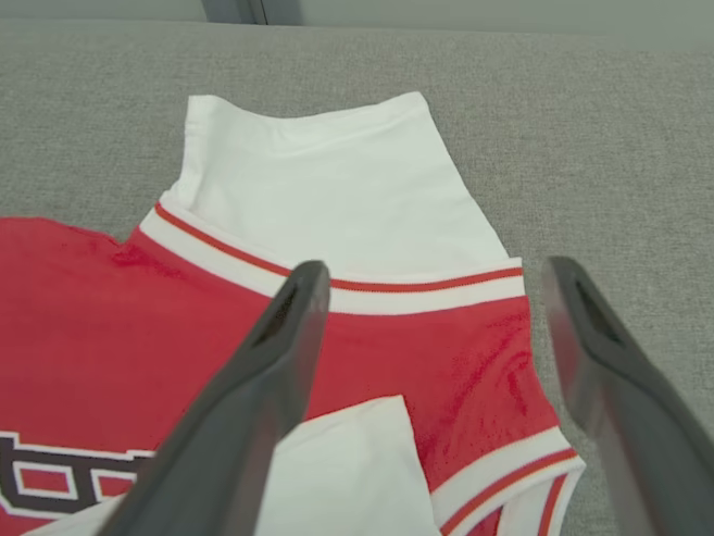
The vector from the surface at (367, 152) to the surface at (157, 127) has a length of 0.107 m.
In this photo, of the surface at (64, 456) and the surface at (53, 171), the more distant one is the surface at (53, 171).
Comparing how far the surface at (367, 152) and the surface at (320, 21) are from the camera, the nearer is the surface at (367, 152).
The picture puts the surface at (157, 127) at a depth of 0.276 m.
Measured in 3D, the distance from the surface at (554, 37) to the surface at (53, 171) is 0.294 m.
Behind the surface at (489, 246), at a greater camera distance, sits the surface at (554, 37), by 0.087 m.
